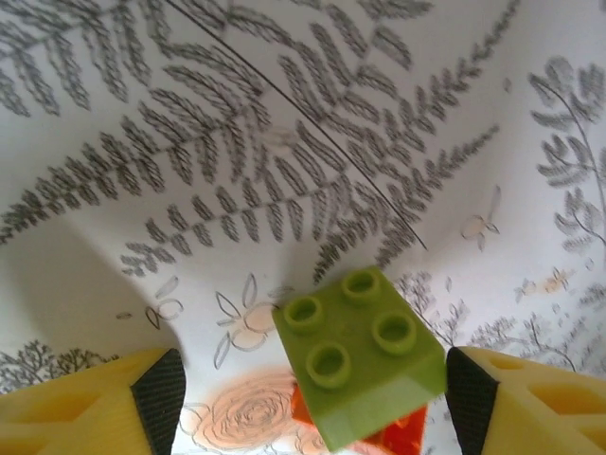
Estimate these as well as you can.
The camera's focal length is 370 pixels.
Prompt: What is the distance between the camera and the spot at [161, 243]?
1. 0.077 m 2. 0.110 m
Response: 1

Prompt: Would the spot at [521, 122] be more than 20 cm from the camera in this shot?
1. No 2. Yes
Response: 1

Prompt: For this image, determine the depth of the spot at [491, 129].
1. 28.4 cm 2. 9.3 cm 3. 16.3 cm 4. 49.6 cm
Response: 2

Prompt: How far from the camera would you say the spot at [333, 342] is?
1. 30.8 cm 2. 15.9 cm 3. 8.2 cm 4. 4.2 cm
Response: 3

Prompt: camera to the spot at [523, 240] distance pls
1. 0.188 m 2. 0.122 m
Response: 2

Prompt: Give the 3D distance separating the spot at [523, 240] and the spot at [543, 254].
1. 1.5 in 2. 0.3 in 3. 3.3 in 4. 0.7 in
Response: 4

